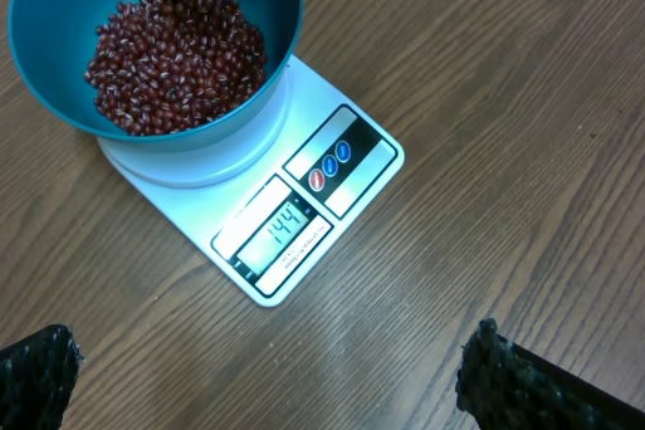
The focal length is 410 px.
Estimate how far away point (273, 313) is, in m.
0.283
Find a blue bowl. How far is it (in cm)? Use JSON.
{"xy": [60, 6], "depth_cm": 25.7}
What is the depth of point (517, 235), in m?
0.292
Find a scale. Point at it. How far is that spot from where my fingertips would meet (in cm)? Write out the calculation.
Where the fingertips would meet: pixel (272, 349), depth ≈ 9.5 cm
Scale: pixel (264, 195), depth ≈ 28.2 cm
Forward = object depth - fingertip depth = 28.2 - 9.5 = 18.7 cm
Right of the fingertips ≈ -0.7 cm
Down from the fingertips ≈ -4.0 cm
Total distance = √(forward² + right² + down²) = √(18.7² + (-0.7)² + (-4.0)²) = 19.1 cm
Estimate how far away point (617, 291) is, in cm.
28.1
